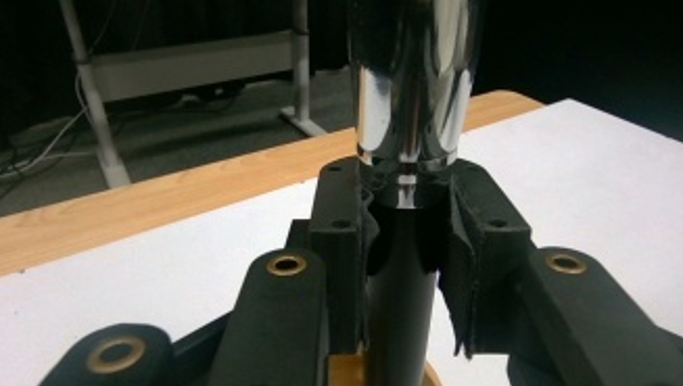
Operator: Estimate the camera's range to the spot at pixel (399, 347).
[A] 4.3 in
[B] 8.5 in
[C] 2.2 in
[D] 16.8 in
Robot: A
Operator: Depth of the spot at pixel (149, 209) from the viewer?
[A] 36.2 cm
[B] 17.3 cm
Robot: A
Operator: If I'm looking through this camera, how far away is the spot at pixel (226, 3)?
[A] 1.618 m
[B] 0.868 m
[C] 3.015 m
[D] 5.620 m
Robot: A
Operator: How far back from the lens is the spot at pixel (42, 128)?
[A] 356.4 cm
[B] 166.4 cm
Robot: B
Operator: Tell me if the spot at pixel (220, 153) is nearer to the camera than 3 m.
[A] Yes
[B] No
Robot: A
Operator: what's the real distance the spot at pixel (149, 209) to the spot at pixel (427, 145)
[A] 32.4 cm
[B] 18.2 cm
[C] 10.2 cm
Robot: A
